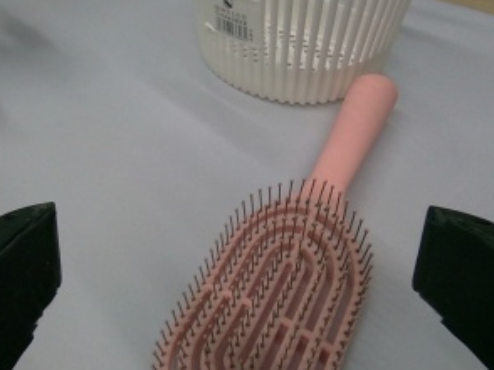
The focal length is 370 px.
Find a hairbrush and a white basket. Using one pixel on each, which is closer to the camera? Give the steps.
Hairbrush: pixel (257, 330), depth ≈ 15.9 cm
White basket: pixel (294, 39), depth ≈ 21.8 cm
Compare the depths: 15.9 < 21.8
Closer: hairbrush
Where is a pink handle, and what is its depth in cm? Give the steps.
Position in the image: (372, 96)
Edge pixels: (335, 121), (374, 141)
Span in the image = √((374 - 335)² + (141 - 121)²) = 44 px
True span ≈ 2.4 cm
Depth = focal length · true span / span in the image = 370 · 2.4 / 44 = 20.2 cm
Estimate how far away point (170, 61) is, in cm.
31.2
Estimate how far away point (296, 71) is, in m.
0.234
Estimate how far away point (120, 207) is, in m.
0.221
